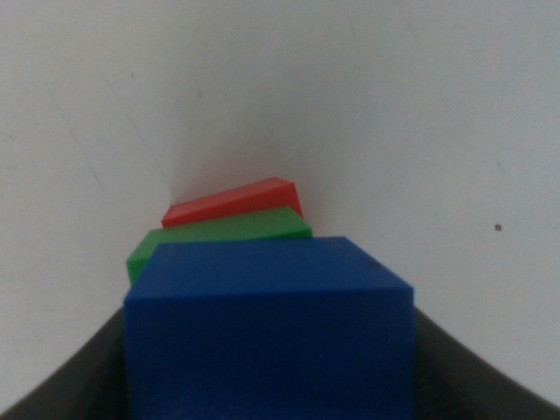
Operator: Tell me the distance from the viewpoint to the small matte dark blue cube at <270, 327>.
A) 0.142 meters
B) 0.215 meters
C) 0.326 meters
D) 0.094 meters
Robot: D)
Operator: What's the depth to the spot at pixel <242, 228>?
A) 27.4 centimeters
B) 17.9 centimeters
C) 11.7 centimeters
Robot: B)
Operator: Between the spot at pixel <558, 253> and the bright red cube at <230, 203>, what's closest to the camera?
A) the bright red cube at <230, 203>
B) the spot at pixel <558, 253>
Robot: A)
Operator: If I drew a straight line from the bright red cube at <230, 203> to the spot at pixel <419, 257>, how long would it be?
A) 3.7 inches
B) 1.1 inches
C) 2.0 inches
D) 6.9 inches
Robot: A)
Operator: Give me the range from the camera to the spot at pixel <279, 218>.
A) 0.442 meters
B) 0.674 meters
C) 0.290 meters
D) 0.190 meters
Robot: D)
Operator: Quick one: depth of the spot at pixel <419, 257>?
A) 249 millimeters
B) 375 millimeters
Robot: A)
